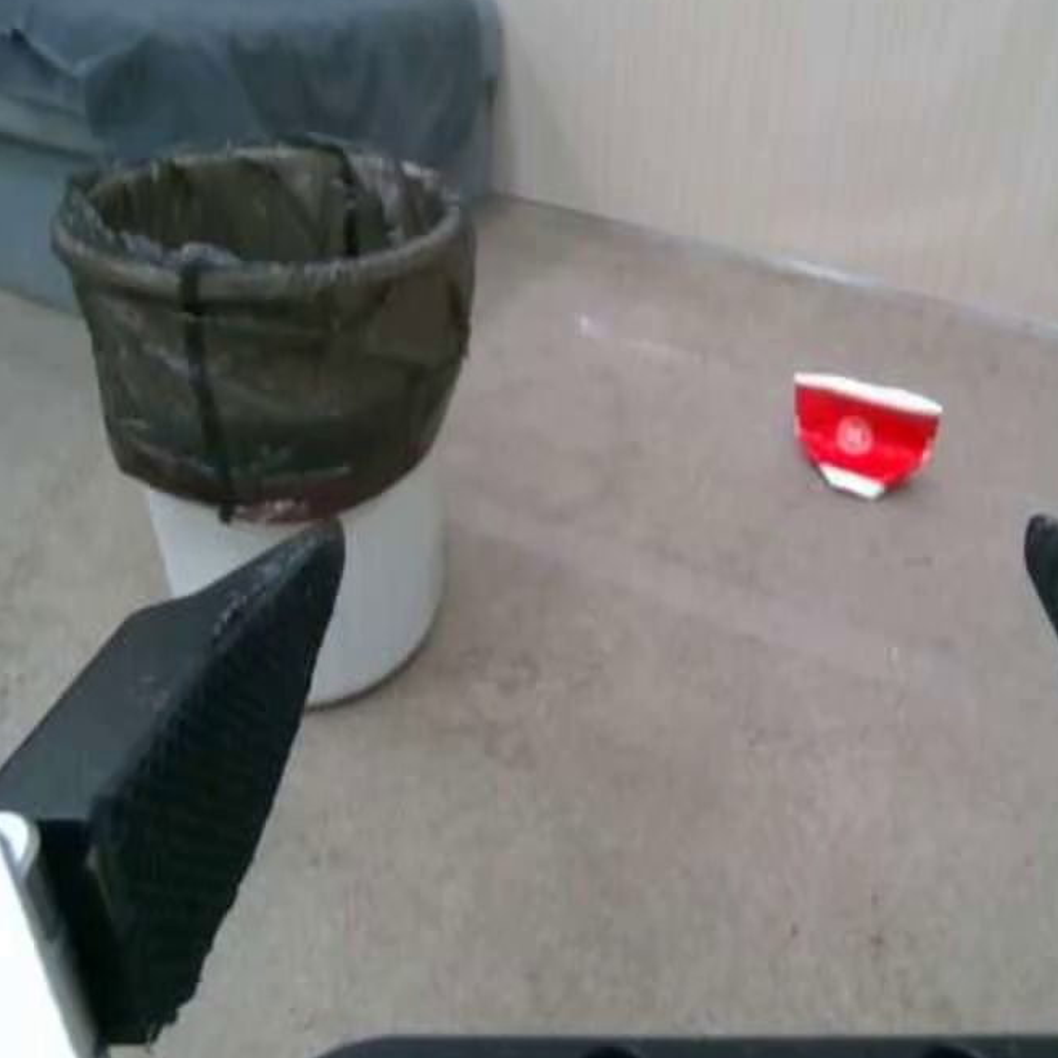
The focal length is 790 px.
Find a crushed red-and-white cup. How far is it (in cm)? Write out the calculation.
Pixel: (867, 432)
Edges: (796, 425), (930, 454)
Span in pixels = sqrt((930 - 796)**2 + (454 - 425)**2) = 137 px
Physical span ~ 13.7 cm
Distance = focal length * physical span / span in pixels = 790 * 13.7 / 137 = 79.0 cm
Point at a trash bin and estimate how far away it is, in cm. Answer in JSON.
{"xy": [277, 393], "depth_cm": 40.4}
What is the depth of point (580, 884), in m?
0.449
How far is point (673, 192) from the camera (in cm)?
144.5
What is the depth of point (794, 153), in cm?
133.3
